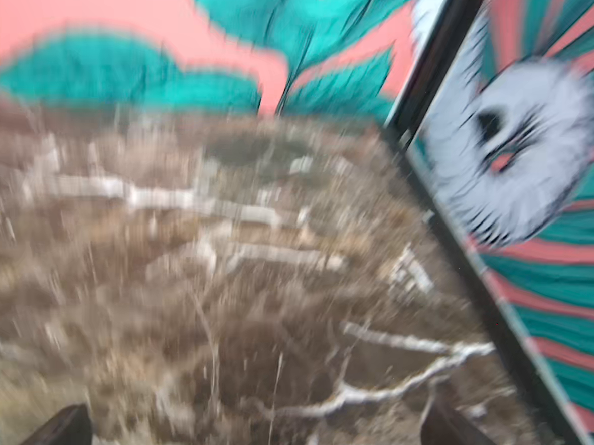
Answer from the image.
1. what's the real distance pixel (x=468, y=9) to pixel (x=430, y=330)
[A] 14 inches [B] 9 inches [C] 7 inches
A
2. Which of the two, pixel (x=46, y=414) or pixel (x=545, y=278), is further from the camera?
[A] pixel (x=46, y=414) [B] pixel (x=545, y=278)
B
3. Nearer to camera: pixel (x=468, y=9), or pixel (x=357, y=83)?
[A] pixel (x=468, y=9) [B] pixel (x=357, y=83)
A
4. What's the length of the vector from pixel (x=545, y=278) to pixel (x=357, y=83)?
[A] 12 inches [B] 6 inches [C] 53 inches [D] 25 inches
A
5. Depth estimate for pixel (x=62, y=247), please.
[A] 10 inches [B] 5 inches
A
